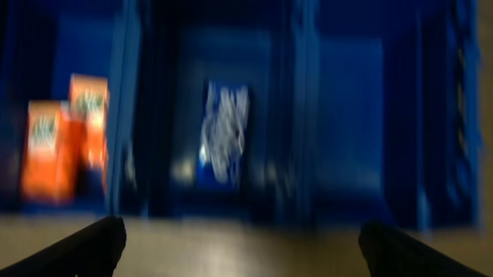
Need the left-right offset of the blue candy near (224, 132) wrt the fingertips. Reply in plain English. The left-right offset of the blue candy near (224, 132) with respect to the end effector is 1.7 centimeters left.
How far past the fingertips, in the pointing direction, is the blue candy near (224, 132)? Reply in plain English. The blue candy near (224, 132) lies ahead of the gripper tips, along the gripper axis, by 9.5 centimeters.
